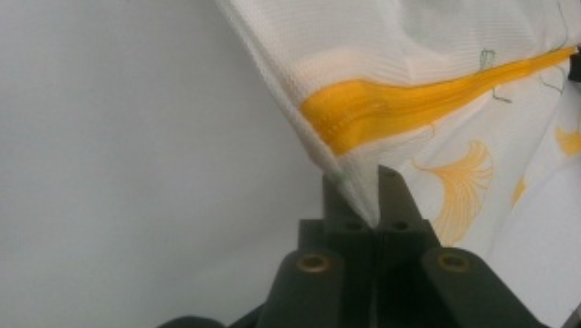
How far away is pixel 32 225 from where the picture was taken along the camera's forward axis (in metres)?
0.146

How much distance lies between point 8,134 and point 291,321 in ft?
0.445

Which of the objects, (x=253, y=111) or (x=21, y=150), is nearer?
(x=21, y=150)

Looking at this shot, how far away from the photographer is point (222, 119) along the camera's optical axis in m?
0.187

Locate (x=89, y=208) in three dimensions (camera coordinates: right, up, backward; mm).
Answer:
(-74, -17, -155)

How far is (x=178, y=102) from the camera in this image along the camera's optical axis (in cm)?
17.9

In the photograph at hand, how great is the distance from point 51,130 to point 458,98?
0.660 feet

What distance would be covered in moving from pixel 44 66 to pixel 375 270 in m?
0.142

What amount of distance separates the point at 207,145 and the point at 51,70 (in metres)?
0.063

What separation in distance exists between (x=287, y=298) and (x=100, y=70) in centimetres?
13.8

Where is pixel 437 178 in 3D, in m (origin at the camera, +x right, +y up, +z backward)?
(0.080, -0.008, -0.216)

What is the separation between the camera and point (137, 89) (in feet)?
0.561

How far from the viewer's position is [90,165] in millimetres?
158

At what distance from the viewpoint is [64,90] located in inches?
6.21

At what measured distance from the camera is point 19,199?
0.145m

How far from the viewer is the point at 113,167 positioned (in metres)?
0.162

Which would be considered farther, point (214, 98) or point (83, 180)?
point (214, 98)

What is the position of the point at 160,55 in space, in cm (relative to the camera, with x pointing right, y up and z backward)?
(-5.5, 4.6, -17.8)

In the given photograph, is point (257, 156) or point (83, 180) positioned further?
point (257, 156)

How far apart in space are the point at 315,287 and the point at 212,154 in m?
0.124

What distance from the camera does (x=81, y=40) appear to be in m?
0.164
